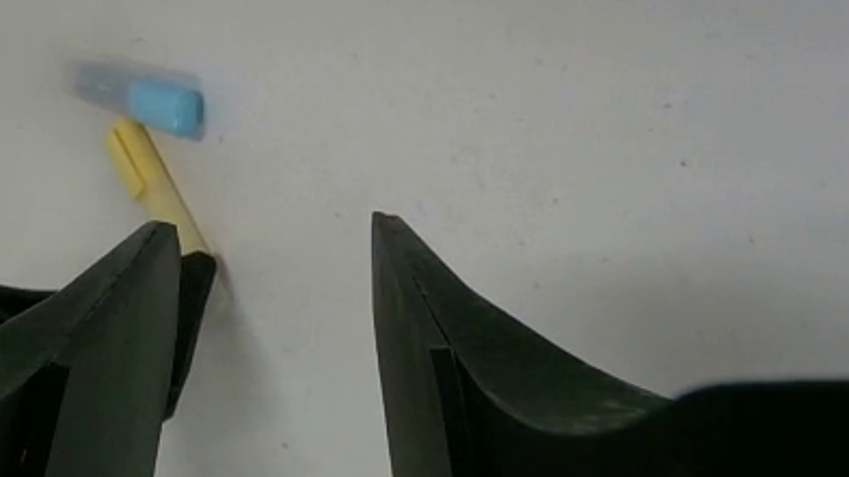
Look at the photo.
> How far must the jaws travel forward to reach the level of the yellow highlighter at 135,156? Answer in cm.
Roughly 19 centimetres.
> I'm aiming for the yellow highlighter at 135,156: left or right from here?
Left.
